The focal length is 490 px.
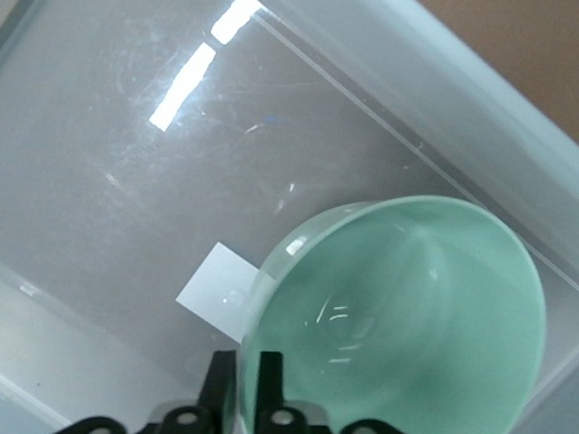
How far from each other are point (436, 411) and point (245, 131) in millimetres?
141

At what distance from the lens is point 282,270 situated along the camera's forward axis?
0.168 meters

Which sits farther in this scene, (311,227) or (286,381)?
(286,381)

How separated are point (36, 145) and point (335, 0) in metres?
0.142

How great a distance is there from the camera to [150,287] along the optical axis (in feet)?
0.733

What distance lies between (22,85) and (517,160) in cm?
19.2

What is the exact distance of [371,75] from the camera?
0.197 metres

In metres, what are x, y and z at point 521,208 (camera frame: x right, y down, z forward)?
(0.098, -0.004, 0.209)

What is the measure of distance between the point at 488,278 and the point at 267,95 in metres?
0.116

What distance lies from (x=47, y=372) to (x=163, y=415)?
0.138 m

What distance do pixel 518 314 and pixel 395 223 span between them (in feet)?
0.191

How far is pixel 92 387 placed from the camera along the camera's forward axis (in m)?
0.236

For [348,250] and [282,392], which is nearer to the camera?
[282,392]

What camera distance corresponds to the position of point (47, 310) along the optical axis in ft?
0.741

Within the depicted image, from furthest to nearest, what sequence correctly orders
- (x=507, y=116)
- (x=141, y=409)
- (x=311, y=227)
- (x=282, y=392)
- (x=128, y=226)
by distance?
(x=141, y=409)
(x=128, y=226)
(x=311, y=227)
(x=282, y=392)
(x=507, y=116)

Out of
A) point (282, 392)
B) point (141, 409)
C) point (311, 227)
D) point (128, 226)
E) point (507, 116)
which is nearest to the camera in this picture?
point (507, 116)

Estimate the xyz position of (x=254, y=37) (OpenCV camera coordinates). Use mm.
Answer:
(-14, -73, 197)

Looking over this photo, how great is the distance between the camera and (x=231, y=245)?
218 millimetres

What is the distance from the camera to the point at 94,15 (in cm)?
19.3

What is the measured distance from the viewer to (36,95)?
201 millimetres

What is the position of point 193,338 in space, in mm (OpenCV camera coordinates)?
(-44, 56, 229)

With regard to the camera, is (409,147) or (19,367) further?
(19,367)

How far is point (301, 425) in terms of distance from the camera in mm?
118
